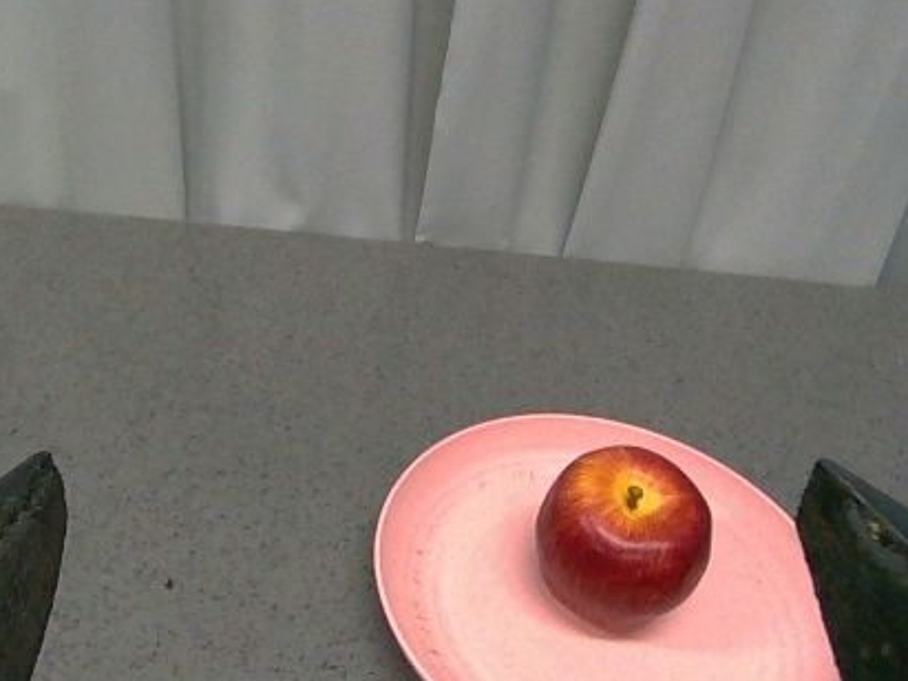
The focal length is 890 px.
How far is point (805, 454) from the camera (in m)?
0.554
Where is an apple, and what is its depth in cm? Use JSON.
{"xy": [621, 520], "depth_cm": 39.3}
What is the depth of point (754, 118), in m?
0.671
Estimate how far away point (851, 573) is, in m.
0.089
